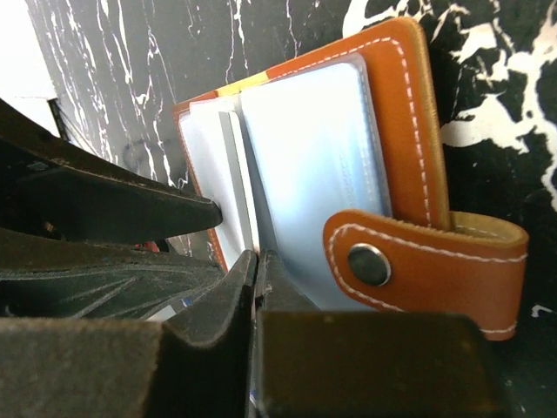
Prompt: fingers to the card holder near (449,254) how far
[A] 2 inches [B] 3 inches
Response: B

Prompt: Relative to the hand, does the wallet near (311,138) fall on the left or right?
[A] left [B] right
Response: B

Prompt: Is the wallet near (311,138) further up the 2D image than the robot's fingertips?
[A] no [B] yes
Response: B

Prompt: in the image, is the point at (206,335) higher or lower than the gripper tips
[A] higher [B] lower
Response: B

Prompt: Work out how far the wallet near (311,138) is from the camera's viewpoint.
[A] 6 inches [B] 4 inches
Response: B

